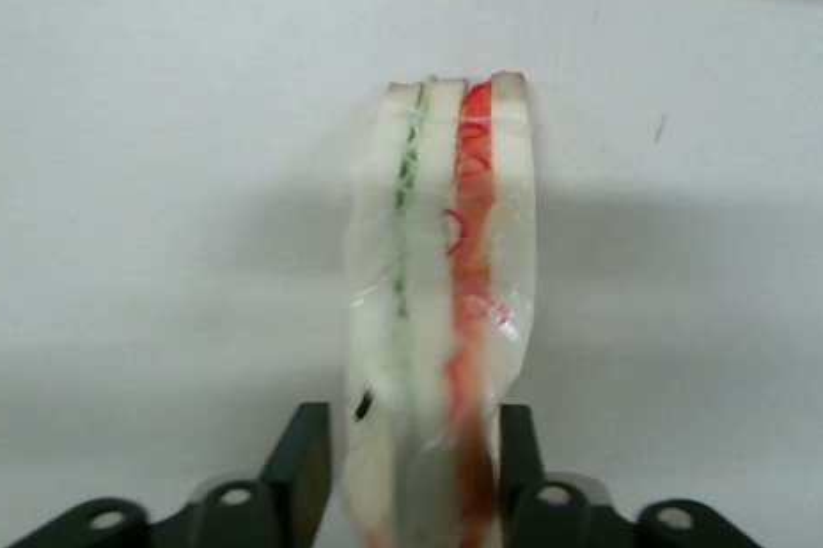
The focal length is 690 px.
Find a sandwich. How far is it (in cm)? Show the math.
Location: (440, 243)
Edges: (348, 335), (529, 337)
Apparent span = sqrt((529 - 348)^2 + (337 - 335)^2) = 181 px
Real span ≈ 4.4 cm
Distance from the camera = focal length * real span / apparent span = 690 * 4.4 / 181 = 16.8 cm
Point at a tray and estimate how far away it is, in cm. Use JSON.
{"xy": [107, 140], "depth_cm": 22.5}
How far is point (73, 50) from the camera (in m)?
0.219
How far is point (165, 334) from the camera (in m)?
0.237
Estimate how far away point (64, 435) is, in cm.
24.0
